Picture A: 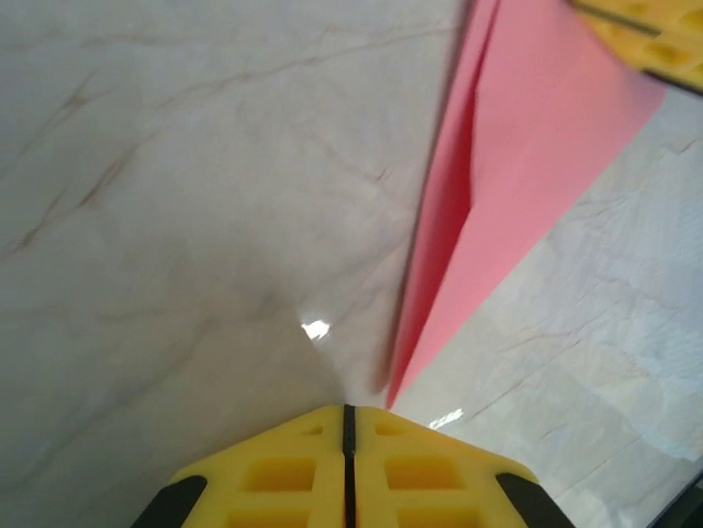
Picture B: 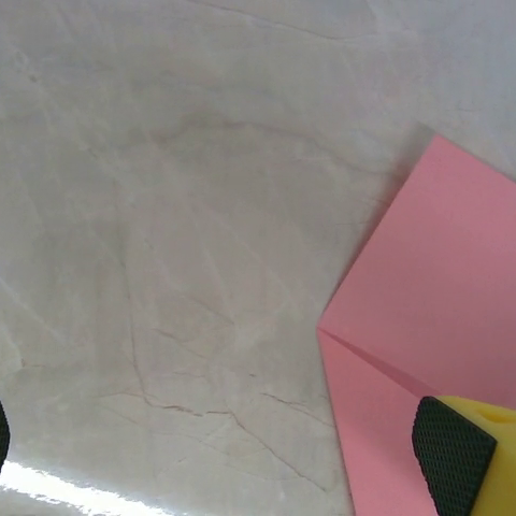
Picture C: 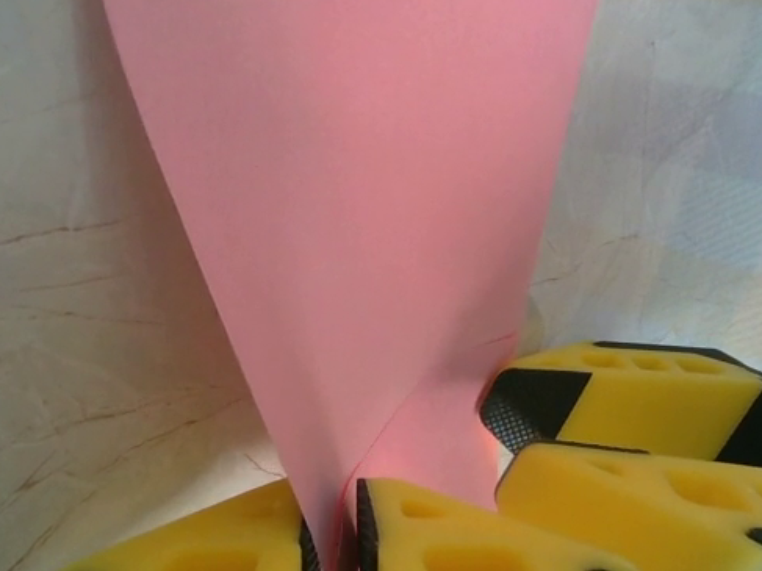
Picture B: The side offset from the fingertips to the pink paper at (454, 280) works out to 119 mm right.
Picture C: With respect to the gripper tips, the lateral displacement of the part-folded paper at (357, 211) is 3 mm right.
